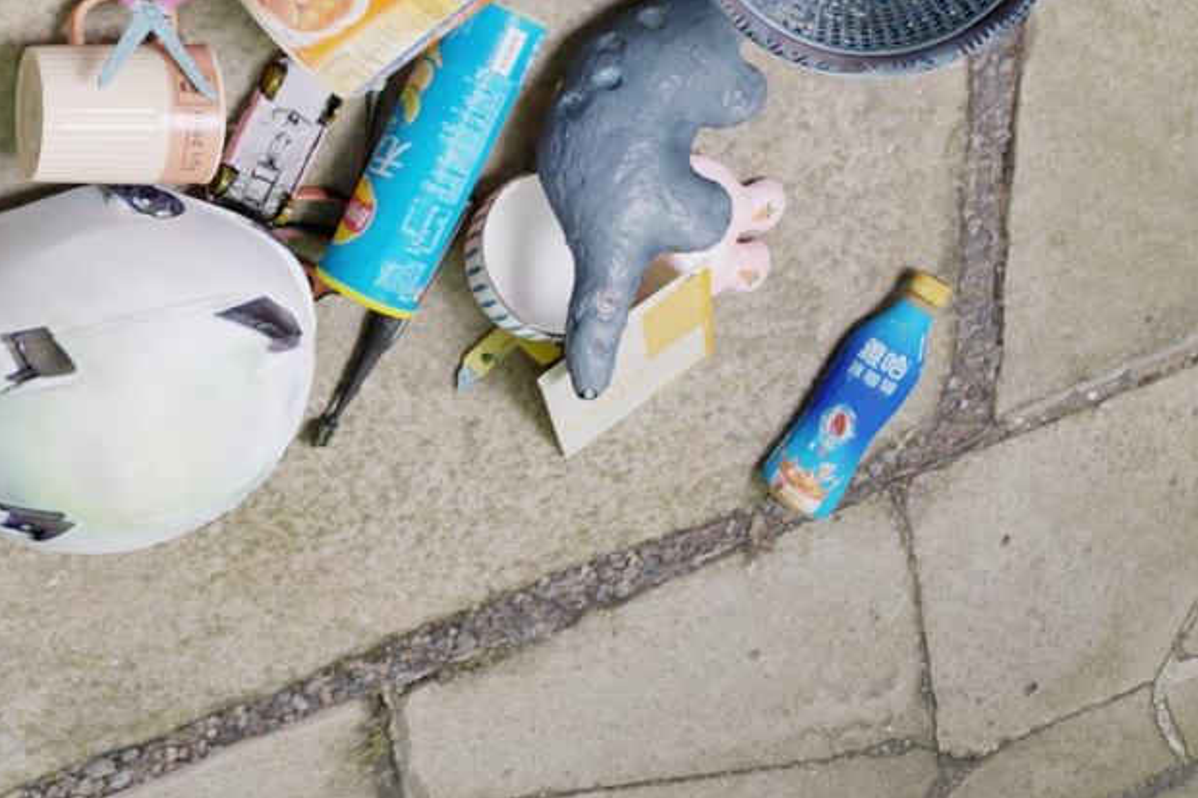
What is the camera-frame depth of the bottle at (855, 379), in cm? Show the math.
Edges: (935, 276), (786, 506)
Real size across the line of sight ≈ 22.2 cm
Size in the image = √((935 − 786)² + (506 − 276)²) = 274 px
Focal length ≈ 1770 px
Distance = focal length × real size / size in the image = 1770 × 22.2 / 274 = 143.4 cm
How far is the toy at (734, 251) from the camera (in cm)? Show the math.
Edges: (751, 181), (716, 295)
Real size across the line of sight ≈ 8.7 cm
Size in the image = √((751 − 716)² + (295 − 181)²) = 119 px
Distance = focal length × real size / size in the image = 1770 × 8.7 / 119 = 129.4 cm
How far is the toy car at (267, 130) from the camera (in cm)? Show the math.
Edges: (308, 72), (234, 211)
Real size across the line of sight ≈ 9.9 cm
Size in the image = √((308 − 234)² + (211 − 72)²) = 157 px
Distance = focal length × real size / size in the image = 1770 × 9.9 / 157 = 111.6 cm
